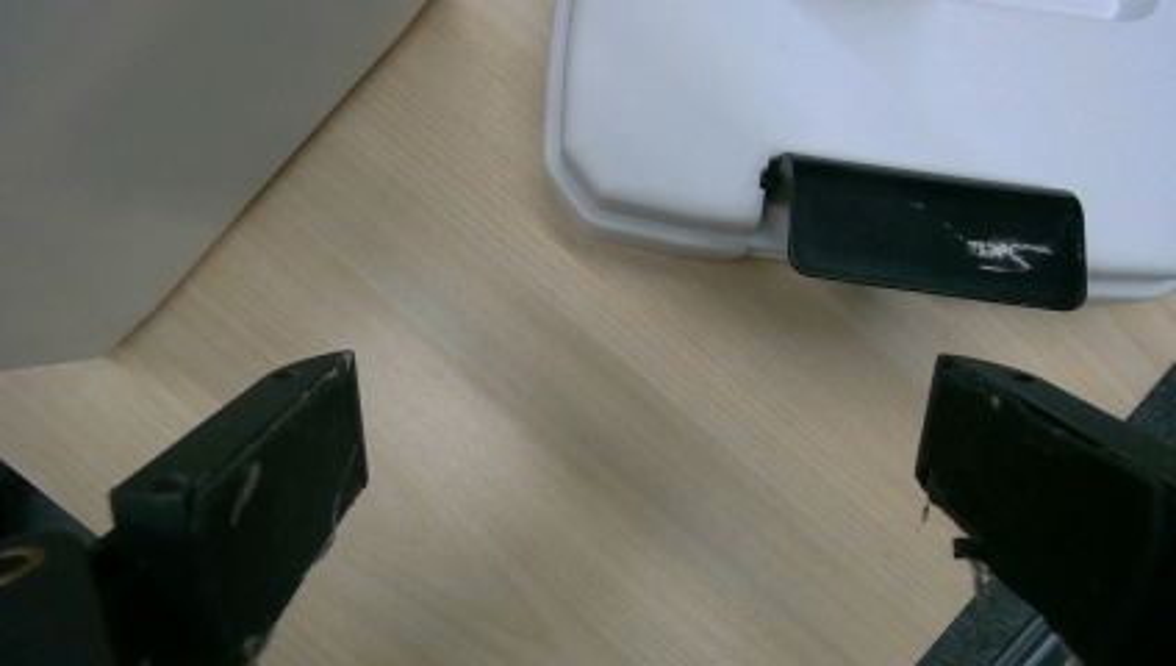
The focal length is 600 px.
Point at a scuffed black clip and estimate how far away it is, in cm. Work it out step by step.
Pixel: (936, 248)
Edges: (792, 215), (1084, 254)
Apparent size = sqrt((1084 - 792)^2 + (254 - 215)^2) = 295 px
Actual size: about 6.6 cm
Depth = focal length * actual size / apparent size = 600 * 6.6 / 295 = 13.4 cm
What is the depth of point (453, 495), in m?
0.178
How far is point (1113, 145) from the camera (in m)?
0.146
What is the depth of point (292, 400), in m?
0.073
